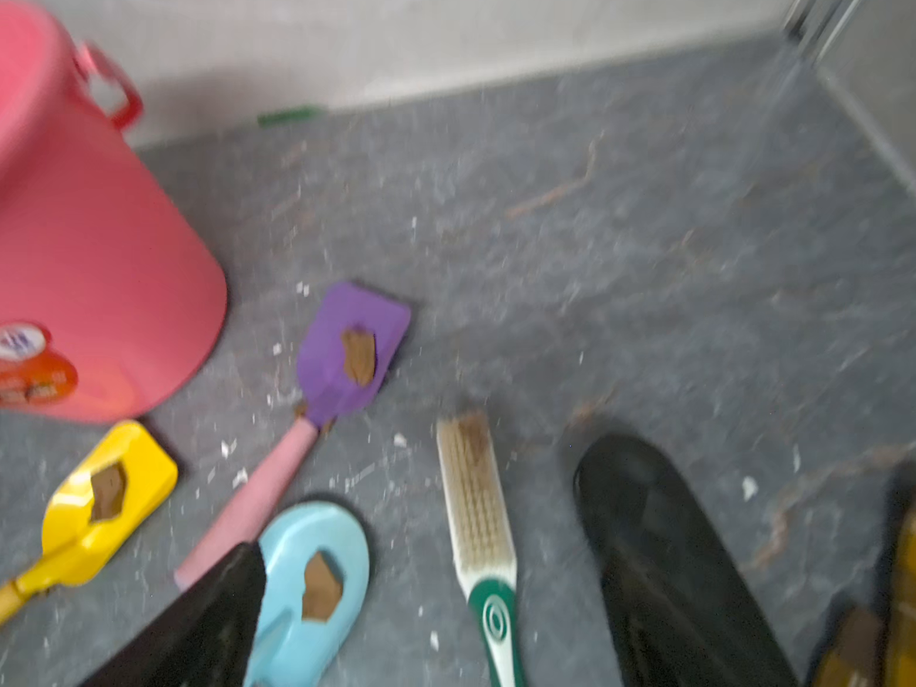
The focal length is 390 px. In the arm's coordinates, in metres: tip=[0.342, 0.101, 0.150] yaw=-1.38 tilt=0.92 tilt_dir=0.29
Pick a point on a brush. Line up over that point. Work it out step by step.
Brush: pixel (485, 558)
Where the gripper would land: (471, 548)
Offset right in the image ≈ 0.007 m
Offset up in the image ≈ -0.005 m
Image right, in the arm's axes = (cos(yaw), sin(yaw)) = (cos(-1.38), sin(-1.38)) = (0.190, -0.982)
Image up, in the arm's axes = (-sin(yaw), cos(yaw)) = (0.982, 0.190)
Move = offset right · image right + offset up · image up = 0.007 · (0.190, -0.982) + (-0.005) · (0.982, 0.190) = (-0.004, -0.008) m
Goal = tip + move = (0.342, 0.101) + (-0.004, -0.008) = (0.338, 0.093) m
Length of the move = √((-0.004)² + (-0.008)²) = 0.009 m
Lined up to begin with (within 0.02 m)? 0.009 < 0.02, so yes
